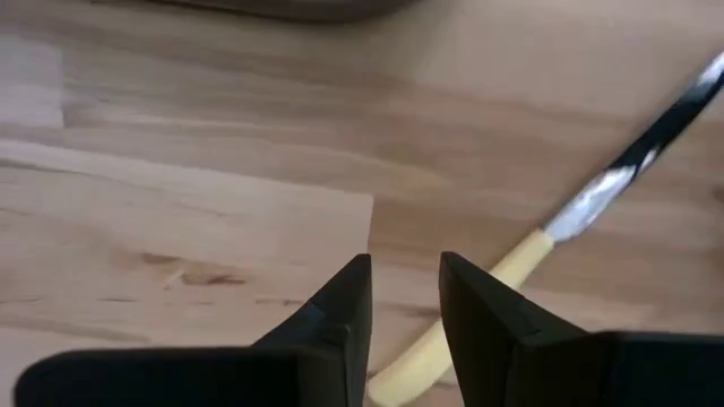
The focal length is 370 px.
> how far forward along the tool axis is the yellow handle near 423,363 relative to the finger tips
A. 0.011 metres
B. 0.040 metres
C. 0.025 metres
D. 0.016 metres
B
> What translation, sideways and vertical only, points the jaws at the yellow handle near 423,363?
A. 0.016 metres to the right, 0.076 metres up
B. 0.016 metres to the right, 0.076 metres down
B
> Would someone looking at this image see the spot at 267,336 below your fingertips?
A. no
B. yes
B
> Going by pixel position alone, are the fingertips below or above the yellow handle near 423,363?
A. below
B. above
B
